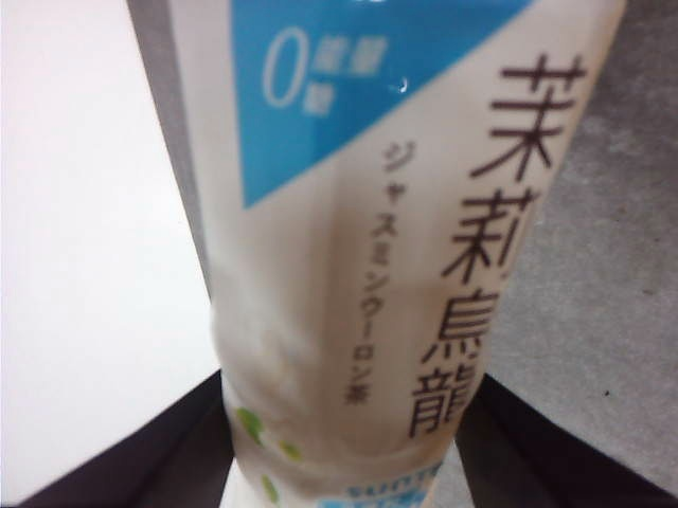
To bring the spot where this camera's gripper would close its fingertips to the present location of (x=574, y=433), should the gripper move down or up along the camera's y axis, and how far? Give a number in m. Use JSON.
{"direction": "down", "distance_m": 0.086}

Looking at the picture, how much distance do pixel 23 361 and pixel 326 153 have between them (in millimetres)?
634

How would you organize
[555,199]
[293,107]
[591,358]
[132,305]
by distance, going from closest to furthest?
[293,107] → [555,199] → [591,358] → [132,305]

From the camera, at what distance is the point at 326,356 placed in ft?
0.254

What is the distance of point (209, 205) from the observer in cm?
7.7

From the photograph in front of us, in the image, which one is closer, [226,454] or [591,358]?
[226,454]

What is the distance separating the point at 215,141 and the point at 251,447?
0.207ft

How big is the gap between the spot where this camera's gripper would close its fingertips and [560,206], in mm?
173

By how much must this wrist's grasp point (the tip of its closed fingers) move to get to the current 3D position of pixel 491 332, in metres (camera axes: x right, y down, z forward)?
(0.094, 0.022, 0.195)

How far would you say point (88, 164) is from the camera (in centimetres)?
51.9

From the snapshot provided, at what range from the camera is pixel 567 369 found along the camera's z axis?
0.956ft

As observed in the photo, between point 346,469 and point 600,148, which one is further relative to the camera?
point 600,148

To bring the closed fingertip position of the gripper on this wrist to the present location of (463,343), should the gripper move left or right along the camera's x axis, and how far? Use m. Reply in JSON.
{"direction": "right", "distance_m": 0.018}

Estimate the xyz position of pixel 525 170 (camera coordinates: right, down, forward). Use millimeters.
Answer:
(24, -11, 66)

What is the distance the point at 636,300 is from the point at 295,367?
218 millimetres

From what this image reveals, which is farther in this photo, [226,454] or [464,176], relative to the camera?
[226,454]

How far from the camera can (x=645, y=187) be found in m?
0.212

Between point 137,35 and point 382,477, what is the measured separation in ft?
1.777

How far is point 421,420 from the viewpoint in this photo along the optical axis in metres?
0.085

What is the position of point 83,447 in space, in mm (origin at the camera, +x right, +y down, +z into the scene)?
(-364, 266, 667)

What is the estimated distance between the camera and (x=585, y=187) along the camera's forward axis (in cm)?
23.2

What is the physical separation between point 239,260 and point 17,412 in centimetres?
66.0

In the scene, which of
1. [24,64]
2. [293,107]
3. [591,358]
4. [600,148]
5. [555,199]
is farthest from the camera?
[24,64]

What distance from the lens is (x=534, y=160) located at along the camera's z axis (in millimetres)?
65

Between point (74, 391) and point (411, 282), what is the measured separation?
67.9 centimetres

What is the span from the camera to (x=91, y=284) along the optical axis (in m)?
0.575

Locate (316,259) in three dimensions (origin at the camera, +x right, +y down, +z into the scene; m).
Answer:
(-0.004, 0.001, 0.070)
